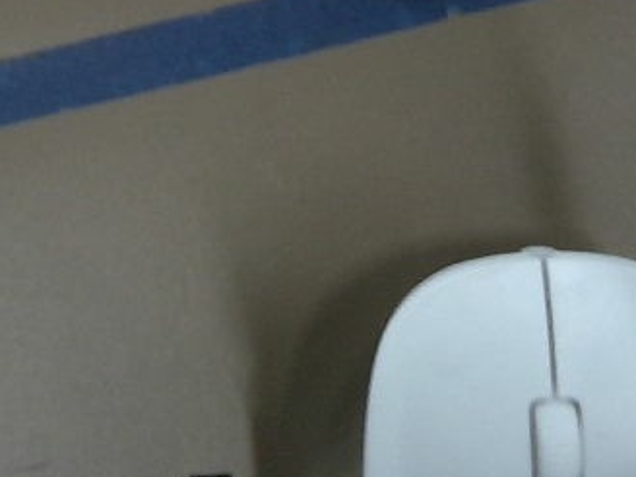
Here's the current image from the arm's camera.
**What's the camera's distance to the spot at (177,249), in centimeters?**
about 15.3 cm

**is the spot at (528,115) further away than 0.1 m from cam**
yes

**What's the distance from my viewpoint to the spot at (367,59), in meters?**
about 0.143 m

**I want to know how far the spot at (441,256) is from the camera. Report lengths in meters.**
about 0.151 m

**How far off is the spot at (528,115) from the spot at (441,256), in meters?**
about 0.028 m

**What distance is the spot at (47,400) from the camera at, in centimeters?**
about 16.1 cm

